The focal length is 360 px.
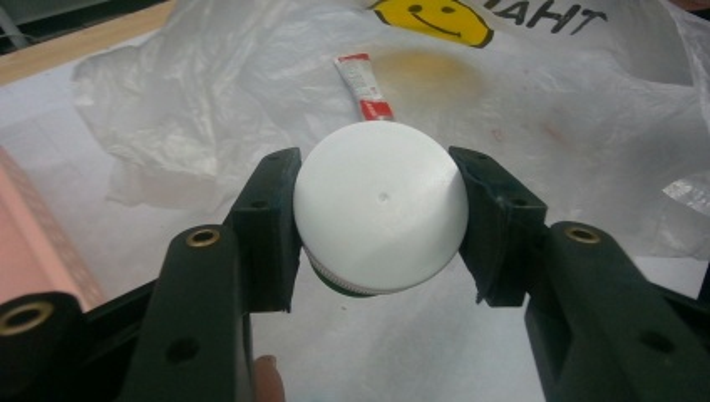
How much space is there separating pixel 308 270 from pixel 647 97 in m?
0.333

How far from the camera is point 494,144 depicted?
0.910 feet

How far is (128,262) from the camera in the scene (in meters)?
0.212

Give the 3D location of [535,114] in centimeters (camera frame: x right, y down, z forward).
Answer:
(14.9, -7.2, 30.1)

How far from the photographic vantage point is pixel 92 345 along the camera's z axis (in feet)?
0.204

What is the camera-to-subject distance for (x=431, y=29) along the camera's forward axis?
0.321 meters

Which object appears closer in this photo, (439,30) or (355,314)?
(355,314)

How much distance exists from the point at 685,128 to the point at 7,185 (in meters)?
0.438

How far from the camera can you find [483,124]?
29.2 centimetres

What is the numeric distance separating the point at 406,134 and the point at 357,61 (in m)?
0.270

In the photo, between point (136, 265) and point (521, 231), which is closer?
point (521, 231)

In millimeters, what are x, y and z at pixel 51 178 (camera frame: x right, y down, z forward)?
(-212, -16, 251)

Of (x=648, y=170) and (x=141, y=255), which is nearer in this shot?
(x=141, y=255)

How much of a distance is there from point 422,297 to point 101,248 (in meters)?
0.192

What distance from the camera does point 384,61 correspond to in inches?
13.58

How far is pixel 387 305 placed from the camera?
19.9 centimetres

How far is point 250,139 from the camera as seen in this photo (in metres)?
0.271

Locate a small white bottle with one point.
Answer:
(380, 208)
